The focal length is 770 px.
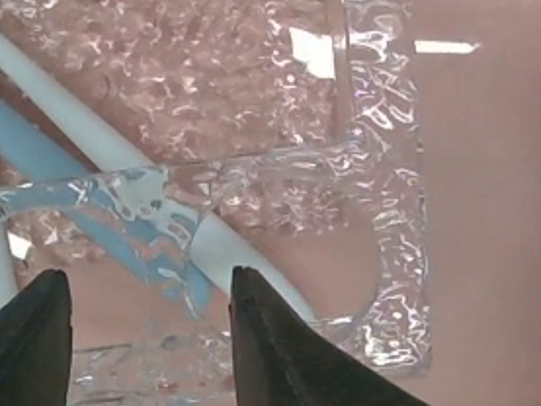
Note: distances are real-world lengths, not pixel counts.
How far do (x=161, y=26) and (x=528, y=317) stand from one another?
0.143 metres

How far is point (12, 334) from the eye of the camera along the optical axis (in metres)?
0.103

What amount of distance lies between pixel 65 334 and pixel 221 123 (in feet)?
0.330

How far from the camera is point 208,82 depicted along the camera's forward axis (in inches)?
8.52

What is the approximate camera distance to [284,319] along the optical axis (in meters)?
0.114

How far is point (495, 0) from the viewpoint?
221 mm

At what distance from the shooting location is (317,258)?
23.3cm

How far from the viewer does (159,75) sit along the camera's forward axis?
0.214 metres

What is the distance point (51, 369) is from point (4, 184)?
10.2 centimetres

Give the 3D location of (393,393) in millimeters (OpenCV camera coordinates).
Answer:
(13, 21, 87)

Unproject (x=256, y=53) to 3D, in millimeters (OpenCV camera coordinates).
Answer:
(-4, -42, 216)

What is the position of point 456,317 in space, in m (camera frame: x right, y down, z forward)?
(0.056, 0.035, 0.244)

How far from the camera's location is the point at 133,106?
21.5 cm

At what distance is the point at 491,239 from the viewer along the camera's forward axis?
0.239m

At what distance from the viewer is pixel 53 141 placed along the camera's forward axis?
0.206 meters
